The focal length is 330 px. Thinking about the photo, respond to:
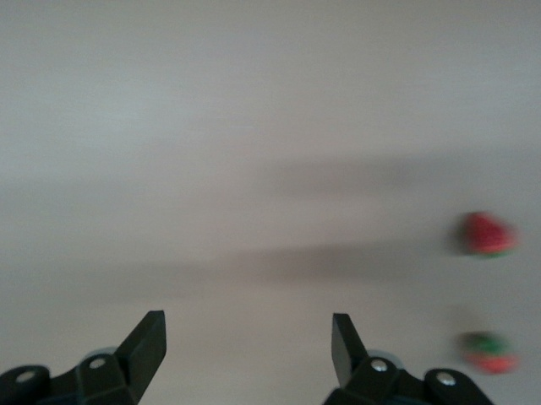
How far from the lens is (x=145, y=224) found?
0.942 ft

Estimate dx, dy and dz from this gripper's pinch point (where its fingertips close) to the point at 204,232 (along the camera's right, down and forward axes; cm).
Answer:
(-4.9, -3.5, 12.4)

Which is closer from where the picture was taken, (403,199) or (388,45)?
(388,45)

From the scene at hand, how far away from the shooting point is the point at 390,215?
28.2 centimetres

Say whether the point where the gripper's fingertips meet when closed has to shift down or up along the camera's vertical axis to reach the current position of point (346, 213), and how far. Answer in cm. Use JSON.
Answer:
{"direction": "up", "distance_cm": 5.2}

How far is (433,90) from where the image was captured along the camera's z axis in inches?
10.22

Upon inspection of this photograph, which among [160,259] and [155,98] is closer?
[155,98]

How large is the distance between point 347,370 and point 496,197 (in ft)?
0.778

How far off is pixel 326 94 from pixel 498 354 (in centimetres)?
27.2

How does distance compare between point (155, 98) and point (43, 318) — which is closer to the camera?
point (155, 98)

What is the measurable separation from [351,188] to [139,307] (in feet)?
0.730

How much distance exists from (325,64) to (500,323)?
28.4 cm

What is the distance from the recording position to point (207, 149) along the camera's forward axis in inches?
10.73

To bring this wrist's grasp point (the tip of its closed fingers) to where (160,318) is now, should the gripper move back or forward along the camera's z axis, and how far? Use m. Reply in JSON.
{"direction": "back", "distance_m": 0.018}

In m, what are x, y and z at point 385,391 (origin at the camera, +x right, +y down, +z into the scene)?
(0.033, 0.056, 0.096)

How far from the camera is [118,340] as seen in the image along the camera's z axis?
0.312 m

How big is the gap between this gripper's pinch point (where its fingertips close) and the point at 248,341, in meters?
0.163

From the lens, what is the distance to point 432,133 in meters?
0.267

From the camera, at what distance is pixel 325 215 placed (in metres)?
0.283

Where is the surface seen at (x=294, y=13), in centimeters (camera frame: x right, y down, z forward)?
(1.7, -14.6, 25.0)

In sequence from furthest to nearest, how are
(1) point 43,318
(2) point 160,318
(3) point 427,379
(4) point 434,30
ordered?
1. (1) point 43,318
2. (4) point 434,30
3. (2) point 160,318
4. (3) point 427,379

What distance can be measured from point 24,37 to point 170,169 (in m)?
0.151

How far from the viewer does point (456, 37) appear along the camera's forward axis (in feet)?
0.824

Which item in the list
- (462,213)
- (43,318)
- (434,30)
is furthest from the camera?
(43,318)

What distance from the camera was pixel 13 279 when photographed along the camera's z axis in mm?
301

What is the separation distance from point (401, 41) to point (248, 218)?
0.187 meters

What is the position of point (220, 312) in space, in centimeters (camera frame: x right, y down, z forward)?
(-4.9, 10.2, 30.4)
